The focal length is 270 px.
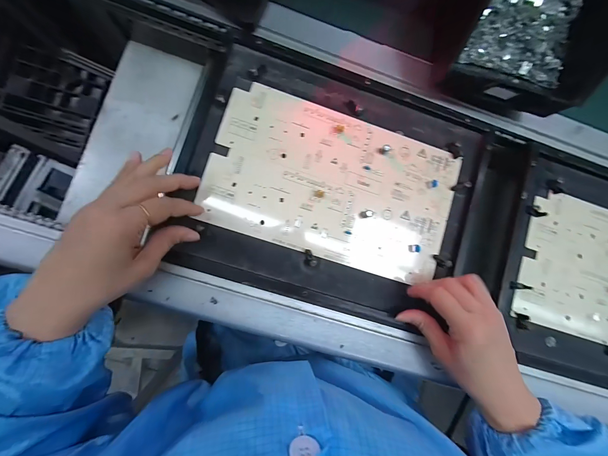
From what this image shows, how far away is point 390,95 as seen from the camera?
0.339 m

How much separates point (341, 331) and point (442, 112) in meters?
0.297

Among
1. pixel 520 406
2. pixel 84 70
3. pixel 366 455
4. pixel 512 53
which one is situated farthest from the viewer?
pixel 84 70

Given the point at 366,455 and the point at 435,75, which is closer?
the point at 366,455

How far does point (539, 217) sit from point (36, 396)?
0.525 meters

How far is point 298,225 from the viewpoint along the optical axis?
1.050ft

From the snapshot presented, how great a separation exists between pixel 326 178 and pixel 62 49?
3.091ft

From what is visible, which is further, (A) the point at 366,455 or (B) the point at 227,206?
(B) the point at 227,206

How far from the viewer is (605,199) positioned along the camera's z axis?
366mm

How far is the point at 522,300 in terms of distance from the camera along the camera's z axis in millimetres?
345

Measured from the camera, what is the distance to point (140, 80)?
401 millimetres

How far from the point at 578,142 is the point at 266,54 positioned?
1.394 ft

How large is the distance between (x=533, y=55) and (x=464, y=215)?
199mm

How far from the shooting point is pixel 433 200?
13.47 inches

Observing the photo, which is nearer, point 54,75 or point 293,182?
point 293,182

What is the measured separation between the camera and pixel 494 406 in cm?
25.0

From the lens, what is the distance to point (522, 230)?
35.0cm

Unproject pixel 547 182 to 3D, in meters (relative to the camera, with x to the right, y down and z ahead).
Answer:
(0.314, -0.058, 0.355)

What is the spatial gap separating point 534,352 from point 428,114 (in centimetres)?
32.5

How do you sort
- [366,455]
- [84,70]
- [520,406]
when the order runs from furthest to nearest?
[84,70] > [520,406] > [366,455]

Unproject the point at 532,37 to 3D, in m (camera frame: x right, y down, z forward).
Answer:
(0.265, -0.221, 0.318)

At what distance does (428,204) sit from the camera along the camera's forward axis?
1.118ft

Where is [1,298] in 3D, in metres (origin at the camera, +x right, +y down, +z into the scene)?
(-0.247, 0.058, 0.225)
